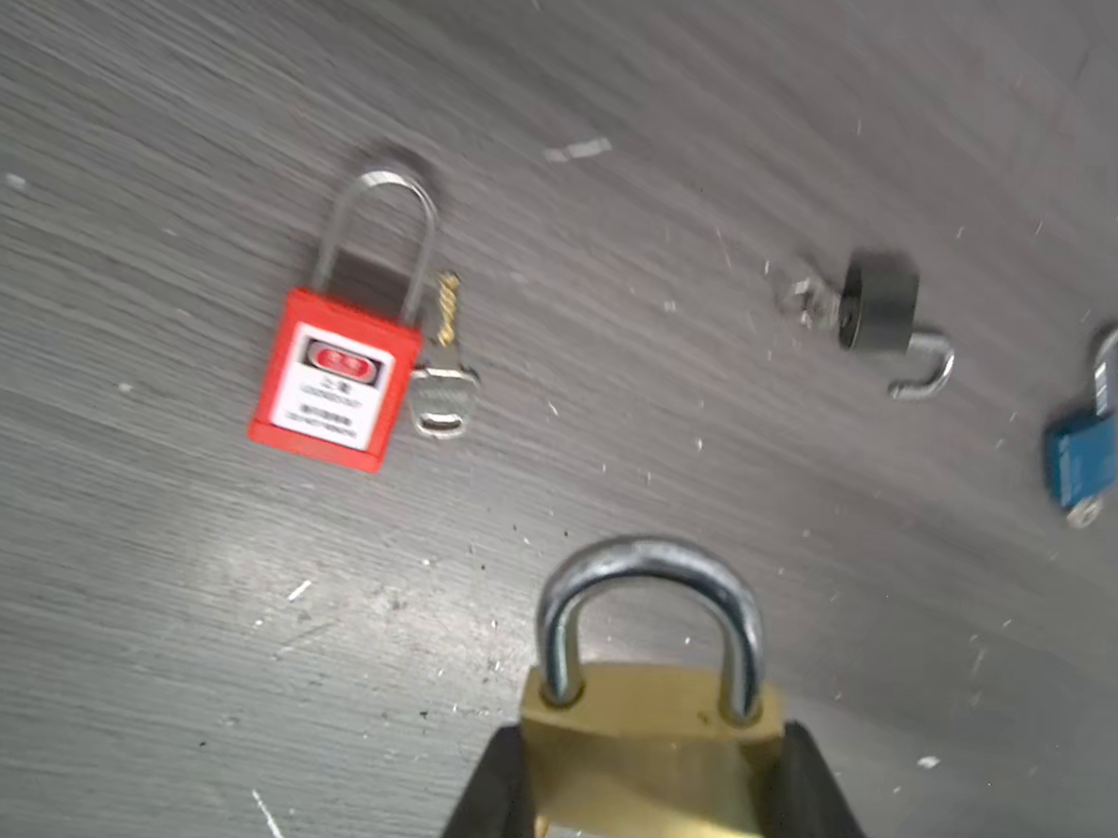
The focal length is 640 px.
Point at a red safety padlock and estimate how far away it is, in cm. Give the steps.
Pixel: (346, 353)
Endpoints: (315, 458), (401, 162)
Apparent span = √((401 − 315)² + (458 − 162)²) = 308 px
True span ≈ 9.1 cm
Depth = focal length × true span / apparent span = 640 × 9.1 / 308 = 18.9 cm
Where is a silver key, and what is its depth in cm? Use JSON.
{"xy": [441, 389], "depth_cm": 22.2}
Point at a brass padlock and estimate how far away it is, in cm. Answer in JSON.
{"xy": [649, 755], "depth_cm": 8.5}
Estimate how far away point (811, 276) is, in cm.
26.1
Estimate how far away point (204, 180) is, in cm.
19.1
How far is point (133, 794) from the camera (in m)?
0.221
